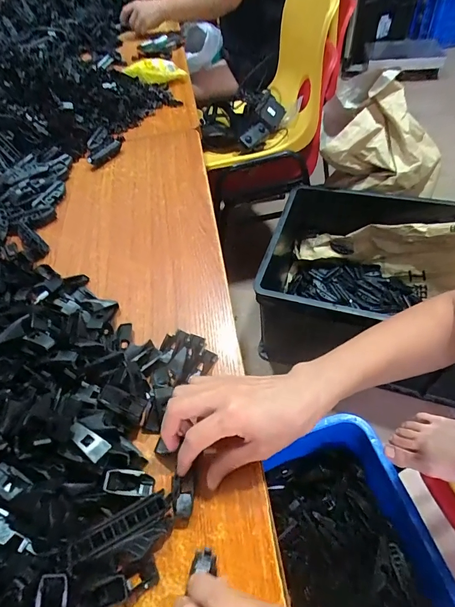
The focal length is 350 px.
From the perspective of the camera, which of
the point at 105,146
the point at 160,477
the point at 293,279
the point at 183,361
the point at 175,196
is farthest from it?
the point at 293,279

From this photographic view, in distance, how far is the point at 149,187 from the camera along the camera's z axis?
56.3cm

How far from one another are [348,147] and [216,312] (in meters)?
0.730

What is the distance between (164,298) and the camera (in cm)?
42.3

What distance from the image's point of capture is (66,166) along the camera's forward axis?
604 mm

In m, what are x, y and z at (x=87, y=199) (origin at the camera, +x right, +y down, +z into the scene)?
(-0.227, -0.170, 0.567)

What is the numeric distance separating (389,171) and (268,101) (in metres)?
0.382

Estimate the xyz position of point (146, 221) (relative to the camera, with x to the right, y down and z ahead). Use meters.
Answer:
(-0.120, -0.121, 0.516)

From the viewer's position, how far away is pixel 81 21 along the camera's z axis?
107.8 centimetres

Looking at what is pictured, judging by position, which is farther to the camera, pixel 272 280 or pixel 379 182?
pixel 272 280

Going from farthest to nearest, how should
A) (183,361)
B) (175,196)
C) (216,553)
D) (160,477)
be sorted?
(175,196), (183,361), (160,477), (216,553)

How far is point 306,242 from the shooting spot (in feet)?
3.550

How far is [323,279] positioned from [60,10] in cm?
115.1

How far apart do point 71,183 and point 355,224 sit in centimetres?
78.7

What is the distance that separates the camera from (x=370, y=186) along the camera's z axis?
0.949m

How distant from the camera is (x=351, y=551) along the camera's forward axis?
0.555 m

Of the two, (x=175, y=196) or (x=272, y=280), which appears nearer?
(x=175, y=196)

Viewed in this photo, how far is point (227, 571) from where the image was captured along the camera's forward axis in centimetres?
25.6

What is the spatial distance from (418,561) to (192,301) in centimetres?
52.2

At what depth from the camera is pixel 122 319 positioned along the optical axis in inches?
16.04

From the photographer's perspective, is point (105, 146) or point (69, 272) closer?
point (69, 272)

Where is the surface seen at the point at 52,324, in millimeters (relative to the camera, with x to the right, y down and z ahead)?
(-186, 22, 369)

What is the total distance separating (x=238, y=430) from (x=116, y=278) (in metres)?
0.274
